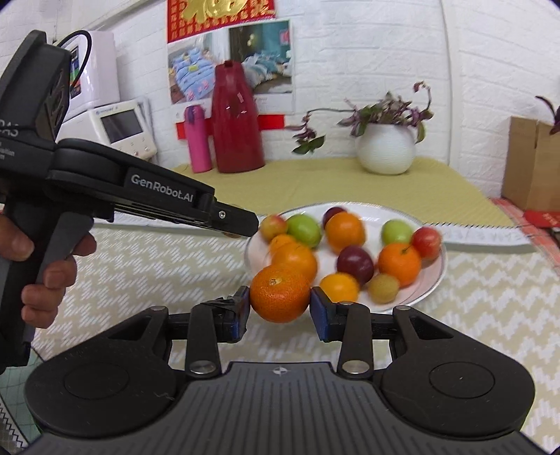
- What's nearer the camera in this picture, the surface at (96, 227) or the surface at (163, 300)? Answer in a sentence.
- Out of the surface at (96, 227) and the surface at (163, 300), closest to the camera is the surface at (163, 300).
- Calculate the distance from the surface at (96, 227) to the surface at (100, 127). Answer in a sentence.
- A string stretched from the surface at (96, 227) to the surface at (100, 127) would measure 36.6 centimetres.
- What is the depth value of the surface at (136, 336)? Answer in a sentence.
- Looking through the camera, the surface at (136, 336) is about 7.3 centimetres away.
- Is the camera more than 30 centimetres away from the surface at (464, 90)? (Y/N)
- Y
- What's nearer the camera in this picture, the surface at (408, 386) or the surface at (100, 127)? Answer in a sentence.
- Between the surface at (100, 127) and the surface at (408, 386), the nearer to the camera turns out to be the surface at (408, 386).
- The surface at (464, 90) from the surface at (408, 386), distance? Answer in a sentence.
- The Euclidean distance from the surface at (464, 90) to the surface at (408, 386) measures 78.4 centimetres.
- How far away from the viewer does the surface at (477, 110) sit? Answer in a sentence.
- The surface at (477, 110) appears at a camera distance of 52.4 centimetres.
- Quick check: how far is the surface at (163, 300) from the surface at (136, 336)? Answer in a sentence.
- Going straight from the surface at (163, 300) to the surface at (136, 336) covers 19.1 centimetres.
